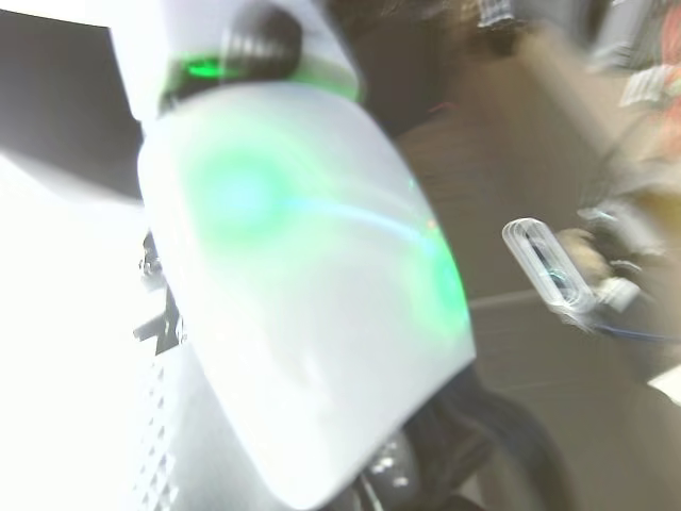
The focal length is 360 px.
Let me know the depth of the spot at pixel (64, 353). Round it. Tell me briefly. The camera is 47 cm from the spot at pixel (64, 353).
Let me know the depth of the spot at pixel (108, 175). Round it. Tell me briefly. The camera is 55 cm from the spot at pixel (108, 175).
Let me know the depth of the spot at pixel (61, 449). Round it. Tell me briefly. The camera is 45 cm from the spot at pixel (61, 449).
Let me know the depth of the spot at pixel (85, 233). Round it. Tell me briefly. The camera is 52 cm from the spot at pixel (85, 233).
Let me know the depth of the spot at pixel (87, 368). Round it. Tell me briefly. The camera is 50 cm from the spot at pixel (87, 368).
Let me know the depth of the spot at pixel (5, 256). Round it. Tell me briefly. The camera is 41 cm from the spot at pixel (5, 256).
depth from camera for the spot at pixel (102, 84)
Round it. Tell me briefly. Depth: 49 cm.
